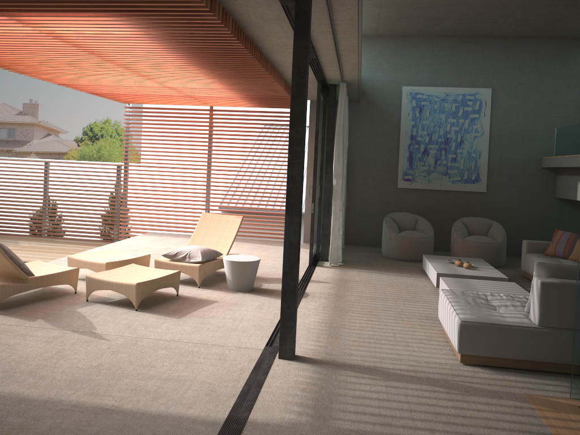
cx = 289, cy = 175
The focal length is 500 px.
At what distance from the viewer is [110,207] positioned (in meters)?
11.1

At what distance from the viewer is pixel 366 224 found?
10.3m

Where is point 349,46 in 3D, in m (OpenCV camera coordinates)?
(0.68, -1.47, 5.73)

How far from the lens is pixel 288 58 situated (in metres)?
6.51

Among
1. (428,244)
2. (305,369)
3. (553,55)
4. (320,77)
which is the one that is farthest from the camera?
(553,55)

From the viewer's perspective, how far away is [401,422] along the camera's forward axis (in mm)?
3084

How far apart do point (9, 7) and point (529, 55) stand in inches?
356

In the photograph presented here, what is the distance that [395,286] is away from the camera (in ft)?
22.1

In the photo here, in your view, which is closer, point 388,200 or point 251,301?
point 251,301

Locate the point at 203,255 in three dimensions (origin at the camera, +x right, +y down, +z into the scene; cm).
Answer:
(-110, 102, 638)

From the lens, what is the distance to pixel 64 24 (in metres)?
4.71

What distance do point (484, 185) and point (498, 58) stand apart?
251 cm

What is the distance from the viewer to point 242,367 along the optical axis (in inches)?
152

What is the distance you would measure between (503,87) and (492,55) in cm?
67

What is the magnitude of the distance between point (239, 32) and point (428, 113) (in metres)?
6.06

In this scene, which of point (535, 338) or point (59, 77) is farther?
point (59, 77)

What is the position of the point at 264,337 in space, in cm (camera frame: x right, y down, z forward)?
(-23, 148, 455)

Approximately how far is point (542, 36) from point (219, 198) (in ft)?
23.7

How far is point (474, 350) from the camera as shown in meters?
4.01

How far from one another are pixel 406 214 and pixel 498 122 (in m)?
2.66

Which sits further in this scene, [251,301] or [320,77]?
[320,77]

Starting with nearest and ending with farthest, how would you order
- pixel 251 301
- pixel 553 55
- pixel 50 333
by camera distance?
pixel 50 333 → pixel 251 301 → pixel 553 55

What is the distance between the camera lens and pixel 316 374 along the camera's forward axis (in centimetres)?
374
